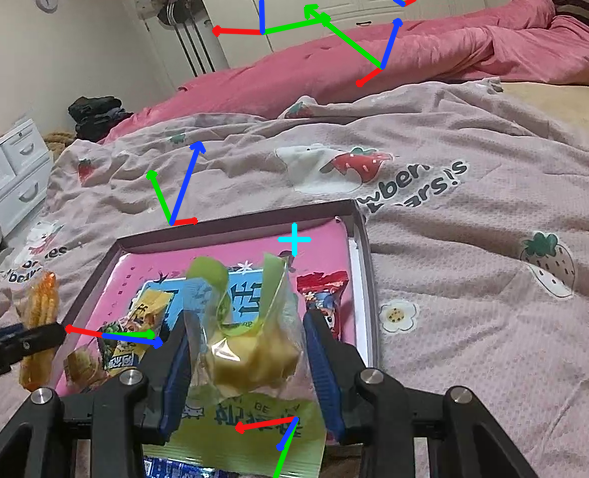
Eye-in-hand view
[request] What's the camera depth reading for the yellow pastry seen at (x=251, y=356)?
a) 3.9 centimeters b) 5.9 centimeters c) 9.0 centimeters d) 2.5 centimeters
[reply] c)
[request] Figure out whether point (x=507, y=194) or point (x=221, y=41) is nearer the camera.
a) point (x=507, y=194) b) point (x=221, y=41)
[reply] a)
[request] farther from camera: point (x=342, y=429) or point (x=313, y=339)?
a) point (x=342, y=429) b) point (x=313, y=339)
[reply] b)
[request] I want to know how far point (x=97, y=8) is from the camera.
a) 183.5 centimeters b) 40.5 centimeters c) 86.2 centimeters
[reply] a)
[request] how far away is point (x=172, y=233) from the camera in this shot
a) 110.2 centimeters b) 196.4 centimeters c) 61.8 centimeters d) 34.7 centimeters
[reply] d)
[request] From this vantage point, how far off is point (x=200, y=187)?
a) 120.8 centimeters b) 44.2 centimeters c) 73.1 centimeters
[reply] b)
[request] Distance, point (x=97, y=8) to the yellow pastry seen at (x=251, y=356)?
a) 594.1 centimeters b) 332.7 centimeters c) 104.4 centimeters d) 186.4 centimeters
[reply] b)
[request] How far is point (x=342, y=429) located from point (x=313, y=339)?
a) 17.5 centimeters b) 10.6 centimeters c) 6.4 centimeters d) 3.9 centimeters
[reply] d)
